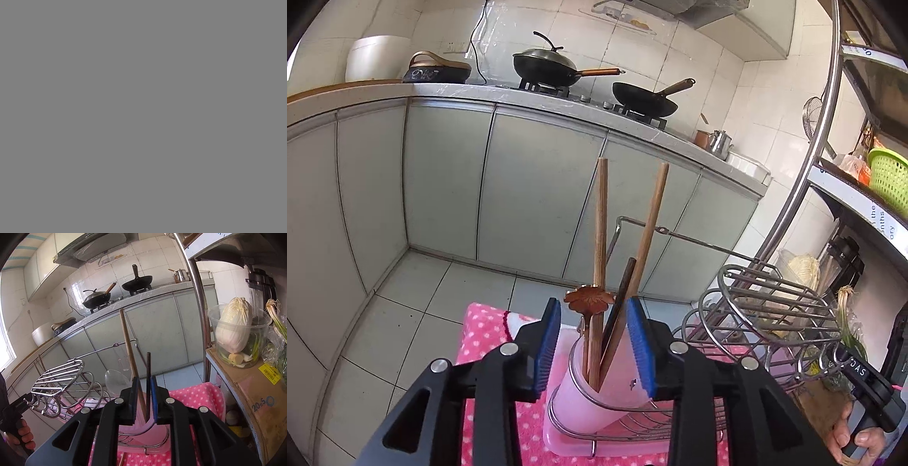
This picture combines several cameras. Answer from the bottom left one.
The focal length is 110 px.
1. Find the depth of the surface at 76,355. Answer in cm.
99.4 centimetres from the camera.
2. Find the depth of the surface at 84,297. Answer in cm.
121.2 centimetres from the camera.
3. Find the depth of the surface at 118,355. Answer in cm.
98.0 centimetres from the camera.
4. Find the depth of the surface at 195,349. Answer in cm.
94.5 centimetres from the camera.
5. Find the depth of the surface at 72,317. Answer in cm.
101.6 centimetres from the camera.
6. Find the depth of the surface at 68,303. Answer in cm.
122.7 centimetres from the camera.
